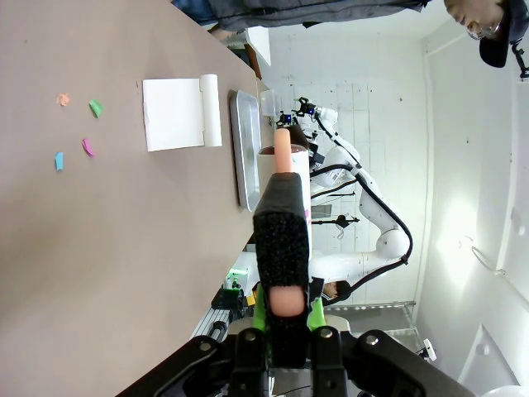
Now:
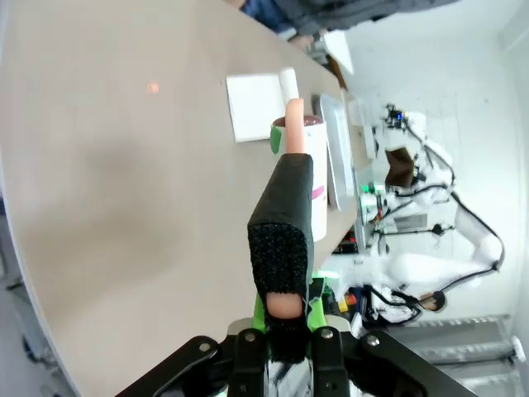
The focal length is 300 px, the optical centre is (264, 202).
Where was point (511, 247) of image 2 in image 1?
[417, 239]
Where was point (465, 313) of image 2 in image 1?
[370, 299]
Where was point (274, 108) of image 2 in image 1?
[191, 114]
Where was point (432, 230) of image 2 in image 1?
[336, 221]
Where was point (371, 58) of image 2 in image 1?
[290, 48]
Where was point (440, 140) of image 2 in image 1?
[350, 133]
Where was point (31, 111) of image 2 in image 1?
out of view
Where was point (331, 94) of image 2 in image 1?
[248, 90]
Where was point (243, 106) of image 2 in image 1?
[159, 112]
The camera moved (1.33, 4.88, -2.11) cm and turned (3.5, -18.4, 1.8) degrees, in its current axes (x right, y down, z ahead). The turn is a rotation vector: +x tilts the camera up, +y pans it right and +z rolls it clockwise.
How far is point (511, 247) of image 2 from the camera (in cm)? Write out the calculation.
Same point in image 1: (417, 239)
Lens distortion: too large to triangulate
Depth ~ 294.3 cm
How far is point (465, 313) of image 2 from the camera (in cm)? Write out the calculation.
Same point in image 1: (370, 299)
Lens distortion: too large to triangulate
Depth ~ 340.5 cm
